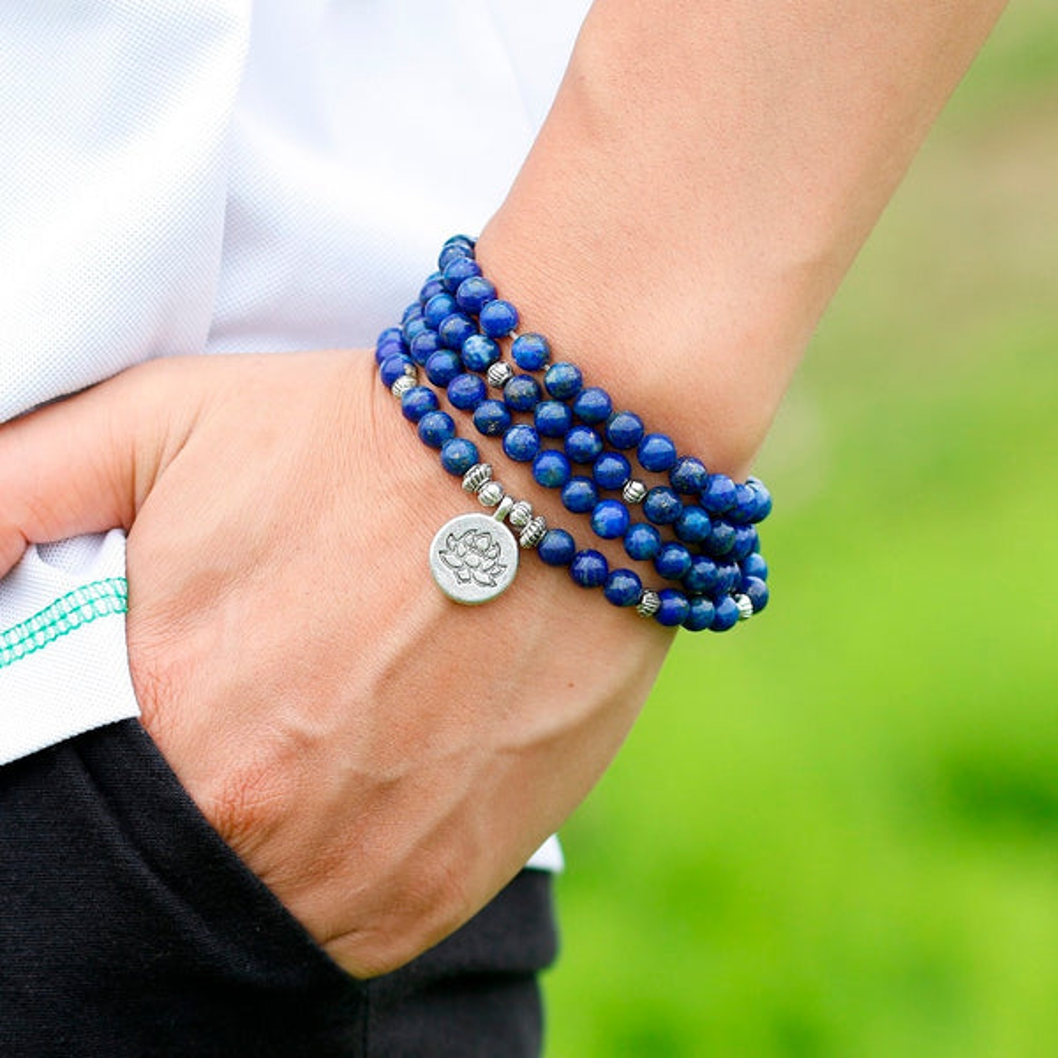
Guess how far the round silver pendant is from the lens. (in millimetres)
around 361 millimeters

What's the round silver pendant's width? (in millimetres)
around 15 millimeters

